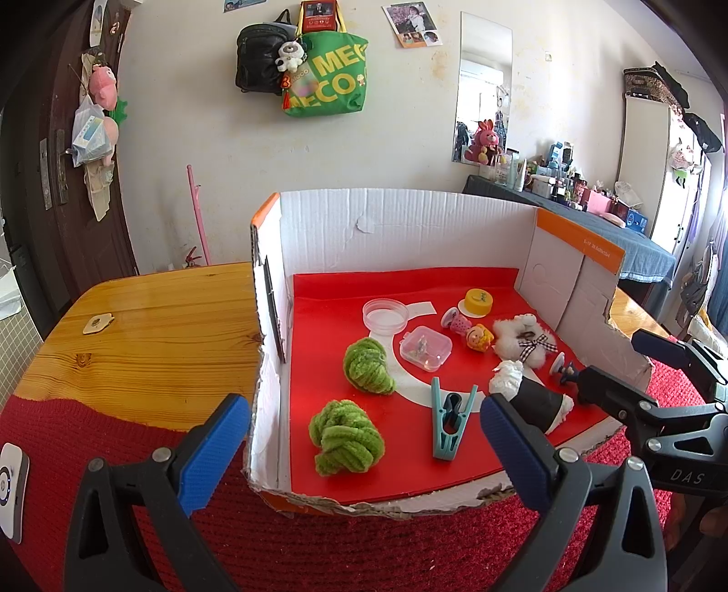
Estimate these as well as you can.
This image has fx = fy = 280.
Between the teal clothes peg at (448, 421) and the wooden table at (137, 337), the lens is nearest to the teal clothes peg.
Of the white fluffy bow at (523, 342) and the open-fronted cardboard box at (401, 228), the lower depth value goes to the white fluffy bow.
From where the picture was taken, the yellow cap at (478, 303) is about 10.4 in away.
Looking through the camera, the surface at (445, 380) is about 7.7 in away.
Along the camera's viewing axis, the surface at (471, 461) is 5.4 in out.
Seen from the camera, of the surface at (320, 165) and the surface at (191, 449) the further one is the surface at (320, 165).
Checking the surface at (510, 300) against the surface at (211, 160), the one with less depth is the surface at (510, 300).
